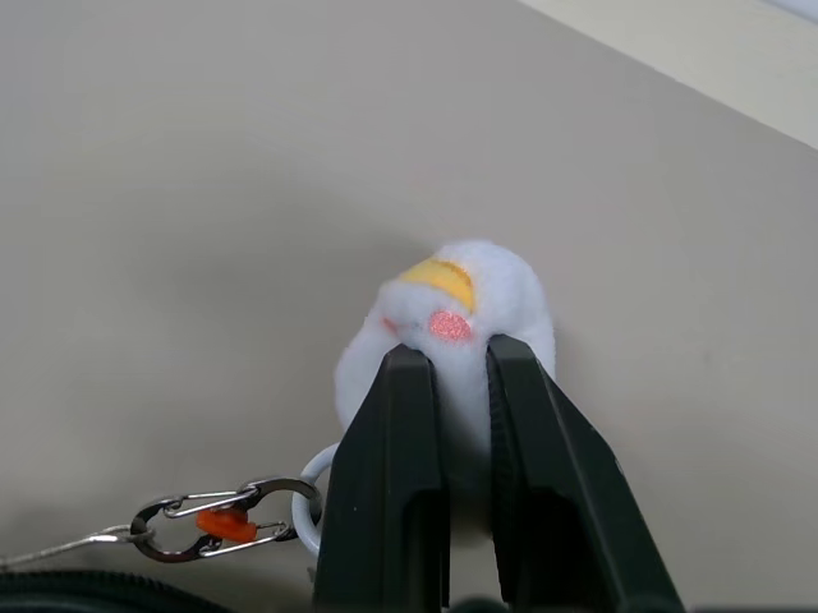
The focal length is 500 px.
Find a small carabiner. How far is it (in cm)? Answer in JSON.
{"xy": [223, 517], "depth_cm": 10.5}
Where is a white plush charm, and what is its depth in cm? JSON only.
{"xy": [476, 293], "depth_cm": 9.1}
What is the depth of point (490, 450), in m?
0.08
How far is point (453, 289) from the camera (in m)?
0.09
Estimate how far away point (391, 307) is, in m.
0.10
